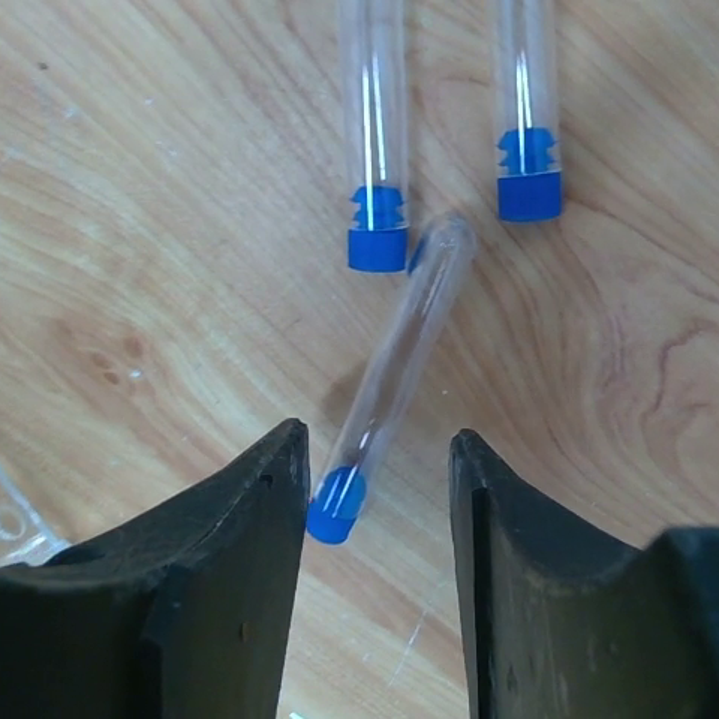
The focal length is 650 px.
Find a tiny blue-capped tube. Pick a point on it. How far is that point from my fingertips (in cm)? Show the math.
Where the fingertips would meet: pixel (376, 434), depth: about 14.9 cm
Tiny blue-capped tube: pixel (526, 81), depth: about 12.8 cm
Forward = object depth - fingertip depth = 12.8 - 14.9 = -2.1 cm
Right of the fingertips: about 3.1 cm
Down from the fingertips: about -7.3 cm
Distance = sqrt(forward^2 + right^2 + down^2) = sqrt((-2.1)^2 + 3.1^2 + (-7.3)^2) = 8.2 cm
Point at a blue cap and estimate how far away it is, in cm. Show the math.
Location: (529, 193)
Edge pixels: (498, 202), (562, 195)
Apparent span = sqrt((562 - 498)^2 + (202 - 195)^2) = 64 px
Real span: about 1.2 cm
Distance from the camera = focal length * real span / apparent span = 650 * 1.2 / 64 = 12.2 cm
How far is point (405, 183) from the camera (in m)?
0.137
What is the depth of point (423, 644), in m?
0.180
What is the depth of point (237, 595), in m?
0.085
